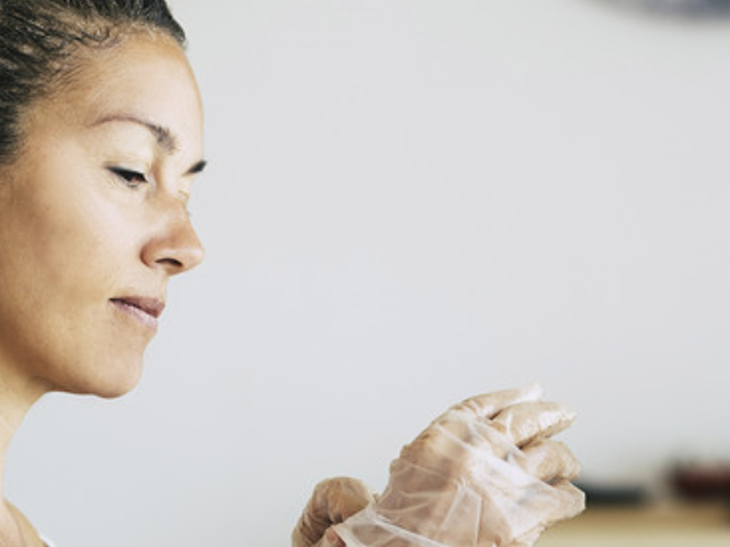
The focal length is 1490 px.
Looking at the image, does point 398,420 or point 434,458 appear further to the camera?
point 398,420

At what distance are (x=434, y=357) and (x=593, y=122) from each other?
47 centimetres

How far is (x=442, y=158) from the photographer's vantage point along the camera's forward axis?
251 centimetres

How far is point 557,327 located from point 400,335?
0.86ft

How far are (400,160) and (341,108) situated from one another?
134 mm

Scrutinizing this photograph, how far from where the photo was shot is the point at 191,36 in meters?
2.53

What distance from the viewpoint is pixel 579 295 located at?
8.22 feet

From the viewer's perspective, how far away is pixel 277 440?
2513mm

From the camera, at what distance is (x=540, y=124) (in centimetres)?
251

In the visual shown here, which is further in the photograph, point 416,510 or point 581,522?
point 581,522

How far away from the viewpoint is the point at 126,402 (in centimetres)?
252

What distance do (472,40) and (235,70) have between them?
0.40 m

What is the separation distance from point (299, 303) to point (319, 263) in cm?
7

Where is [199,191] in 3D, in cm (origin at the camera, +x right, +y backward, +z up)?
(-28, -254, 14)

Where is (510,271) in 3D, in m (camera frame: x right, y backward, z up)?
(0.24, -2.51, 0.00)

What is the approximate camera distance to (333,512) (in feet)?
3.88

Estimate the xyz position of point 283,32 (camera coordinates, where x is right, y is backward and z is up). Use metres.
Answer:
(-0.14, -2.53, 0.41)

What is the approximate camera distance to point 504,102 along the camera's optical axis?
2.51m

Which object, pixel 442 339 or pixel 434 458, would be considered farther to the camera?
pixel 442 339

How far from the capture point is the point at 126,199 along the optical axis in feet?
3.28

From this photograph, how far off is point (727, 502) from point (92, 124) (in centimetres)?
160
